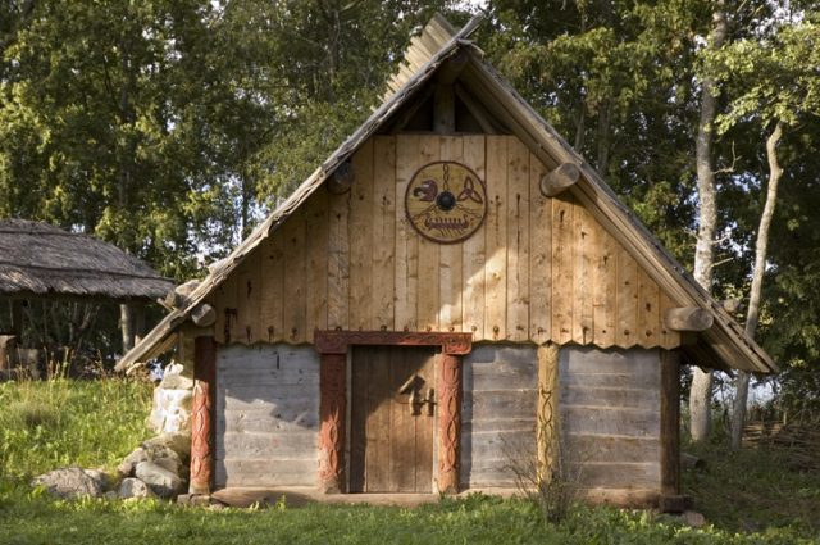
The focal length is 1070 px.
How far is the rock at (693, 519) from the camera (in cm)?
1192.6
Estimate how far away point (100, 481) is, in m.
12.19
